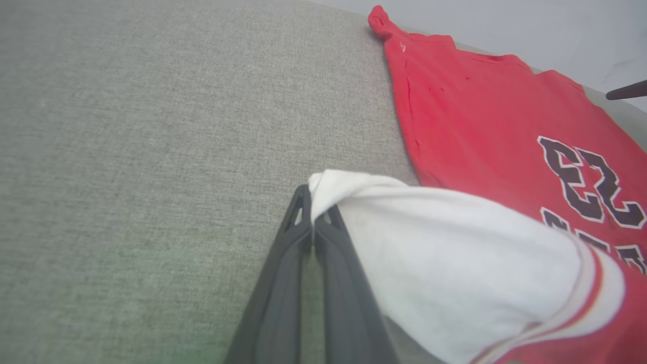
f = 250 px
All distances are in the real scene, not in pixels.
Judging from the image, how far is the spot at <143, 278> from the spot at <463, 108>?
About 252 millimeters.
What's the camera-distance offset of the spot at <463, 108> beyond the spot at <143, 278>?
About 115 millimeters.
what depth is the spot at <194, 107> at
About 152 millimeters.
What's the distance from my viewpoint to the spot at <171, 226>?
About 113 millimeters.
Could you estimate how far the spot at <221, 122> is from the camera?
About 151 millimeters.
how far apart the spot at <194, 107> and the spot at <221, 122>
About 20 millimeters.
